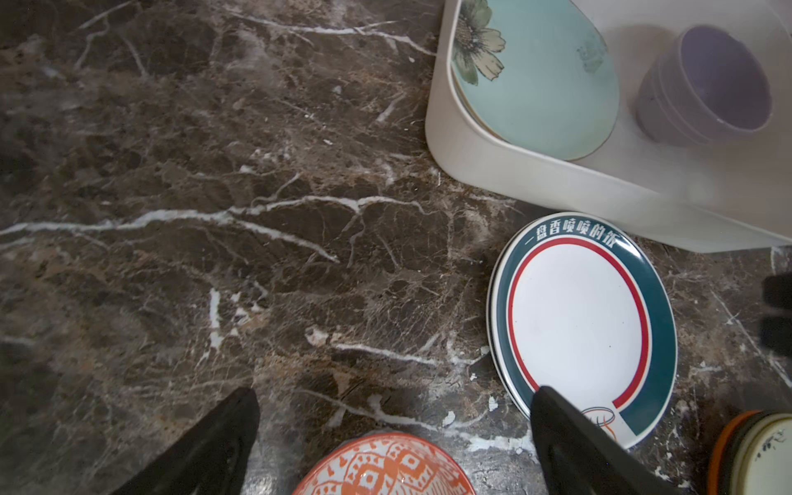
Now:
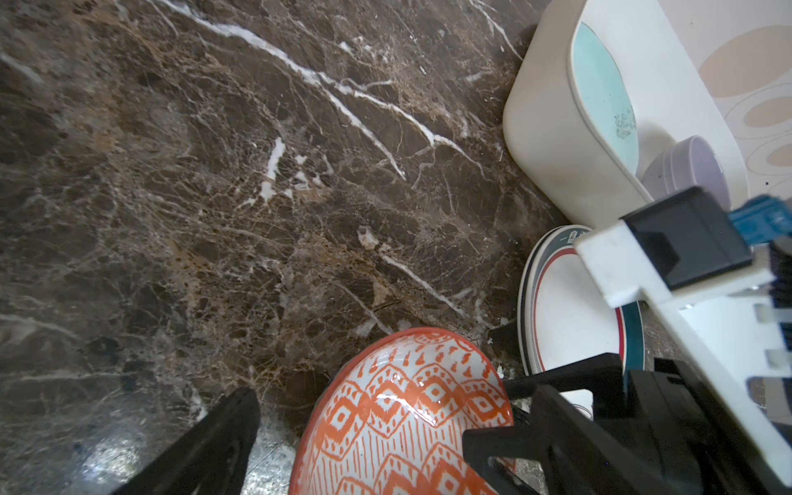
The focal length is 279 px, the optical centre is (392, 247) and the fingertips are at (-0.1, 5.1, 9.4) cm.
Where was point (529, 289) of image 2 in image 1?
[494, 318]
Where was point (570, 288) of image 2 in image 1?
[556, 284]
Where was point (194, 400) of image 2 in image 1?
out of view
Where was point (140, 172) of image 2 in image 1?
[118, 375]
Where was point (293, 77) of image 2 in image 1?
[208, 228]
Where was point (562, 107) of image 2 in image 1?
[470, 139]
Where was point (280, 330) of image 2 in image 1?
[261, 450]
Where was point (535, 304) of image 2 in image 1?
[511, 325]
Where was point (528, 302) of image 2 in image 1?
[496, 331]
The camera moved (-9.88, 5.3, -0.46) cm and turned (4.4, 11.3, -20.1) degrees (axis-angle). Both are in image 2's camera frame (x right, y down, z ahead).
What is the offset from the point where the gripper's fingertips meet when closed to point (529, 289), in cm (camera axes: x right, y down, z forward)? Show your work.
In image 1: (494, 318)
Lens distortion: small
Without the rotation = (494, 318) rotated by (-4.4, -11.3, 20.1) degrees = (405, 359)
Parallax in x = 405 - 529 = -124 px
Pixels from centre = 405 - 392 = 13 px
Depth = (focal length × move right - pixels from centre × move ahead) / parallax = (279 × (-9.88) - 13 × (-0.46)) / (-124) = (-2756.52 - (-5.98)) / (-124) = -2750.54 / (-124) = 22.2 cm
Right of the camera = (x - centre x) × depth / focal length = (529 - 392) × 22.2 / 279 = 10.9 cm
Down from the camera = (y - centre y) × depth / focal length = (289 - 247) × 22.2 / 279 = 3.3 cm
Offset = (right, down, depth) - fingertips = (10.9, 3.3, 22.2) - (-0.1, 5.1, 9.4) = (11.0, -1.8, 12.8) cm
Between the fingers? no
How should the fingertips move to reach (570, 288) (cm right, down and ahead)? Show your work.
In image 1: (556, 284)
Lens distortion: small
Without the rotation = (556, 284) rotated by (-4.4, -11.3, 20.1) degrees = (468, 344)
Parallax in x = 468 - 570 = -102 px
Pixels from centre = 468 - 392 = 76 px
Depth = (focal length × move right - pixels from centre × move ahead) / parallax = (279 × (-9.88) - 76 × (-0.46)) / (-102) = (-2756.52 - (-34.96)) / (-102) = -2721.56 / (-102) = 26.7 cm
Right of the camera ≈ 17.1 cm
Down from the camera ≈ 3.7 cm
Offset = (right, down, depth) - fingertips = (17.1, 3.7, 26.7) - (-0.1, 5.1, 9.4) = (17.2, -1.4, 17.3) cm
Between the fingers? no
